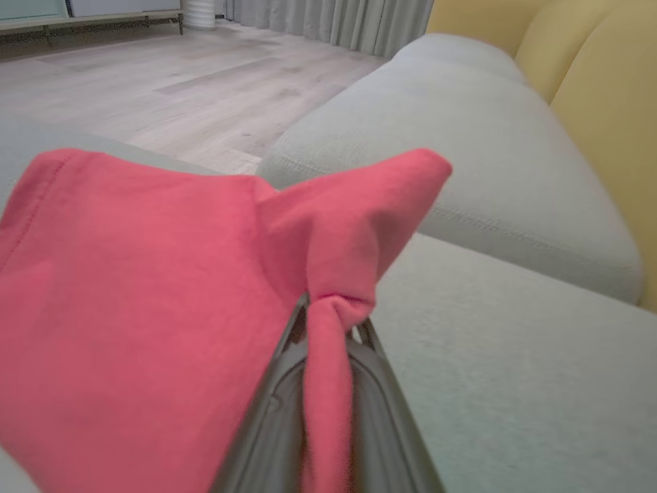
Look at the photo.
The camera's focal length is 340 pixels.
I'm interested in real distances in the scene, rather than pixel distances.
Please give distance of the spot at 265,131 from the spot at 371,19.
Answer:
It comes to 234.4 cm.
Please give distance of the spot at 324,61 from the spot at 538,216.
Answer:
It comes to 260.6 cm.
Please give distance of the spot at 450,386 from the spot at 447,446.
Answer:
It comes to 3.3 cm.
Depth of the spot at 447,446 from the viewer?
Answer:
It's about 14.7 cm away.
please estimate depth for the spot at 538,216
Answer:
Its depth is about 43.2 cm.
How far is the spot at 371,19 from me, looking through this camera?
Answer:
Roughly 307.4 cm from the viewpoint.
